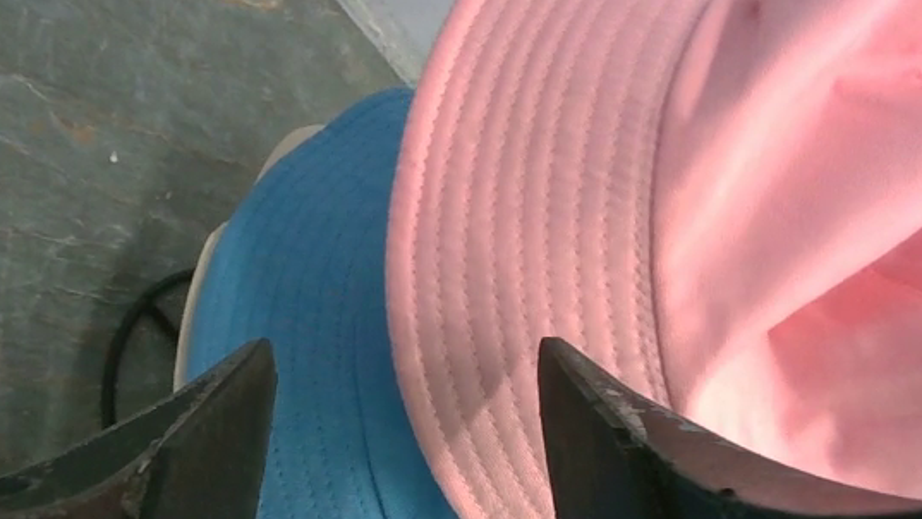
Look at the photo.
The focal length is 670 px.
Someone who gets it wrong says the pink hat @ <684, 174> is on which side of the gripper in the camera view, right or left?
Left
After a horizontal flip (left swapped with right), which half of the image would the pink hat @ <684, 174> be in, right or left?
Left
